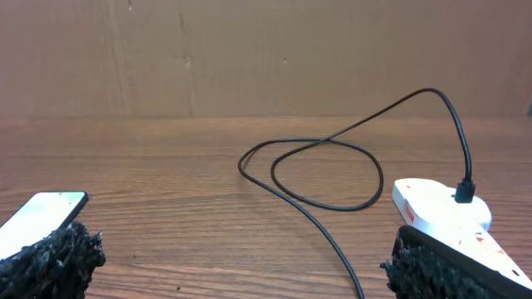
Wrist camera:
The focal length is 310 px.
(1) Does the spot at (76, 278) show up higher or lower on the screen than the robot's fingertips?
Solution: Lower.
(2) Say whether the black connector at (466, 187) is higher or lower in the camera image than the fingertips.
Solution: Higher.
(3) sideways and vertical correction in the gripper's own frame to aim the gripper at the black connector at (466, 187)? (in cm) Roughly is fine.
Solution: Right by 21cm, down by 10cm.
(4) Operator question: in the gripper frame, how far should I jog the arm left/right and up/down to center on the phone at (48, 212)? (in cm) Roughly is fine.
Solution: Left by 25cm, down by 18cm.
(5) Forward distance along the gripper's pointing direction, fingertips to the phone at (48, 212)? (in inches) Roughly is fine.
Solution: 9in.
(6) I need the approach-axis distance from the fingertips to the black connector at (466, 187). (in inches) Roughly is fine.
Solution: 7in.
